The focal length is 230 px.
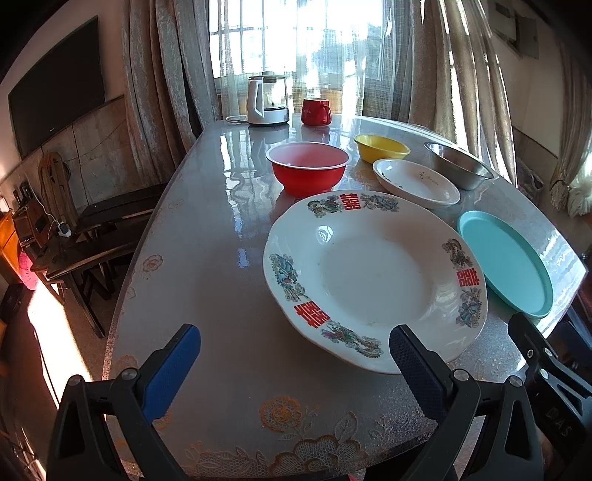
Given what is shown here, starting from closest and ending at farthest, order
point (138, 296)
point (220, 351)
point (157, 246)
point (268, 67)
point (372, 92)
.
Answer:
1. point (220, 351)
2. point (138, 296)
3. point (157, 246)
4. point (268, 67)
5. point (372, 92)

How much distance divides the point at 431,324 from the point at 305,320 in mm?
101

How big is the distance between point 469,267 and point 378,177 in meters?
0.197

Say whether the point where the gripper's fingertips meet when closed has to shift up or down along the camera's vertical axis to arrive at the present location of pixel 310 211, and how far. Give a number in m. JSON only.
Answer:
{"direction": "up", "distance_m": 0.080}

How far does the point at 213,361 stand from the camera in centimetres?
14.7

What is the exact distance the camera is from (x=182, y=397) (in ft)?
0.409

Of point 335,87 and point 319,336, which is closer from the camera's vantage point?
point 319,336

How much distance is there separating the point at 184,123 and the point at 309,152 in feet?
2.654

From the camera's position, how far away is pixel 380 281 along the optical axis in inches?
7.41

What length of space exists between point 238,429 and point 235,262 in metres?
0.149

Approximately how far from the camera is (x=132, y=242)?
2.524 feet

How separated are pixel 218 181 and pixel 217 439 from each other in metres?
0.343

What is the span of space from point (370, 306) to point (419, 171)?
0.318m

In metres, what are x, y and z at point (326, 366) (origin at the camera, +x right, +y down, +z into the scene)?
(0.023, 0.076, 0.147)

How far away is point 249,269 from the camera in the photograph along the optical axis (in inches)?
8.24

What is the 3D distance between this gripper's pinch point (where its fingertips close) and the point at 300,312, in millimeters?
9

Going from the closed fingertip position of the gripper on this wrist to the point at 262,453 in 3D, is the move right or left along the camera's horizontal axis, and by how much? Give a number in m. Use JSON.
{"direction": "left", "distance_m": 0.020}

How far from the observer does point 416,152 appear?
1.618 feet

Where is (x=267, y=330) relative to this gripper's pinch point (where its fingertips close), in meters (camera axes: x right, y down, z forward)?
(-0.020, 0.020, 0.036)

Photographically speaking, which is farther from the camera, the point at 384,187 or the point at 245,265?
the point at 384,187

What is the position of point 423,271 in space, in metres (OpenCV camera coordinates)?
(0.124, 0.013, 0.194)

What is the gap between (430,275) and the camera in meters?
0.189

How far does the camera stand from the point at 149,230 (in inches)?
9.99

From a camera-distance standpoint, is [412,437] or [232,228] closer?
[412,437]

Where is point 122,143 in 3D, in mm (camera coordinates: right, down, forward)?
(-988, -664, 901)

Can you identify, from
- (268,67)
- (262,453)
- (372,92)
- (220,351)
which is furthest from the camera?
(372,92)

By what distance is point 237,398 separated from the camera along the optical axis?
0.129 metres
